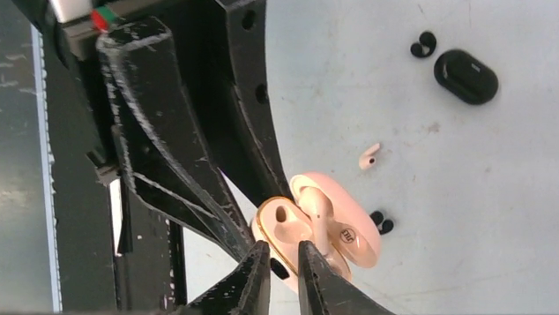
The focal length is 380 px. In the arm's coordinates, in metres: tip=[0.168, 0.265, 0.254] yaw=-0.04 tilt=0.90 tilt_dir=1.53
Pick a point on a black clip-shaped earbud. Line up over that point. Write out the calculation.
Black clip-shaped earbud: at (422, 48)
Spot straight below the gripper: (285, 222)
Error right in the picture ≈ 0.142 m
Error up in the picture ≈ 0.176 m
Picture right, in the arm's axes = (cos(yaw), sin(yaw)) = (cos(-0.04), sin(-0.04)) = (0.999, -0.040)
Picture up, in the arm's axes = (-sin(yaw), cos(yaw)) = (0.040, 0.999)
Move = error right × picture right + error up × picture up = 0.142 × (0.999, -0.040) + 0.176 × (0.040, 0.999) = (0.149, 0.170) m
Target = tip + move = (0.168, 0.265) + (0.149, 0.170) = (0.317, 0.435) m
Distance to move = √(0.149² + 0.170²) = 0.226 m
Lined up to begin with (within 0.02 m)? 0.226 ≥ 0.02, so no
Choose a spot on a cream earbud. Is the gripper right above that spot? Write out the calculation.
Cream earbud: at (316, 205)
Spot straight below the gripper: (285, 222)
Error right in the picture ≈ 0.014 m
Error up in the picture ≈ 0.017 m
Picture right, in the arm's axes = (cos(yaw), sin(yaw)) = (cos(-0.04), sin(-0.04)) = (0.999, -0.040)
Picture up, in the arm's axes = (-sin(yaw), cos(yaw)) = (0.040, 0.999)
Move = error right × picture right + error up × picture up = 0.014 × (0.999, -0.040) + 0.017 × (0.040, 0.999) = (0.015, 0.016) m
Target = tip + move = (0.168, 0.265) + (0.015, 0.016) = (0.183, 0.281) m
Distance to move = √(0.015² + 0.016²) = 0.022 m
Lined up (within 0.02 m)? 0.022 ≥ 0.02, so no
